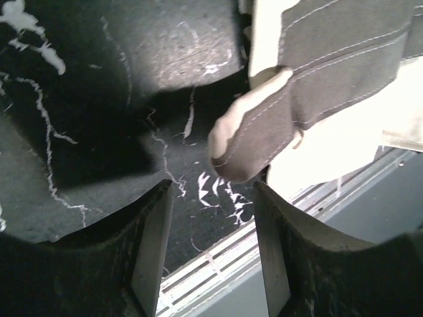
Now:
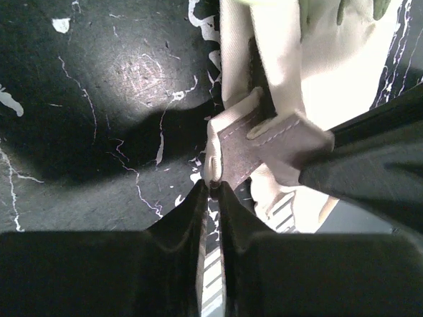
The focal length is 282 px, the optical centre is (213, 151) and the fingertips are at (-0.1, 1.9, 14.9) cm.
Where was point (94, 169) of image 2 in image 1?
[125, 136]
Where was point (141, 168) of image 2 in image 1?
[169, 139]
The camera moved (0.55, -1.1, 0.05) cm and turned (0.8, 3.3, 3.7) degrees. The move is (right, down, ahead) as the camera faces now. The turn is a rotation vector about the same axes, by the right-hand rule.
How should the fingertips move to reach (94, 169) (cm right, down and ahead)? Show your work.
Match in image 1: (125, 136)
Lens distortion: small
Without the rotation = (125, 136) rotated by (-0.8, -3.3, -3.7) degrees = (106, 146)
Parallax in y = 146 - 169 = -23 px
Pixels from centre = 146 - 151 = -5 px
Depth = (focal length · move down - pixels from centre · move ahead) / parallax = (282 · (-1.1) - (-5) · 0.05) / (-23) = (-310.2 - (-0.25)) / (-23) = -309.95 / (-23) = 13.5 cm
Right of the camera = (x - centre x) · depth / focal length = (94 - 213) · 13.5 / 282 = -5.7 cm
Down from the camera = (y - centre y) · depth / focal length = (169 - 151) · 13.5 / 282 = 0.9 cm
From the fingertips = (right, down, depth) - fingertips = (-5.7, 0.9, 13.5) - (-0.1, 1.9, 14.9) = (-5.6, -1.0, -1.4) cm
If I closed now, would that point be between the fingertips? no
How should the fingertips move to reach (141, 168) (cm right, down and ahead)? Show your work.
Match in image 1: (169, 139)
Lens distortion: small
Without the rotation = (169, 139) rotated by (-0.8, -3.3, -3.7) degrees = (152, 146)
Parallax in y = 146 - 168 = -22 px
Pixels from centre = 146 - 151 = -5 px
Depth = (focal length · move down - pixels from centre · move ahead) / parallax = (282 · (-1.1) - (-5) · 0.05) / (-22) = (-310.2 - (-0.25)) / (-22) = -309.95 / (-22) = 14.1 cm
Right of the camera = (x - centre x) · depth / focal length = (141 - 213) · 14.1 / 282 = -3.6 cm
Down from the camera = (y - centre y) · depth / focal length = (168 - 151) · 14.1 / 282 = 0.8 cm
From the fingertips = (right, down, depth) - fingertips = (-3.6, 0.8, 14.1) - (-0.1, 1.9, 14.9) = (-3.5, -1.1, -0.8) cm
If I closed now, would that point be between the fingertips? maybe
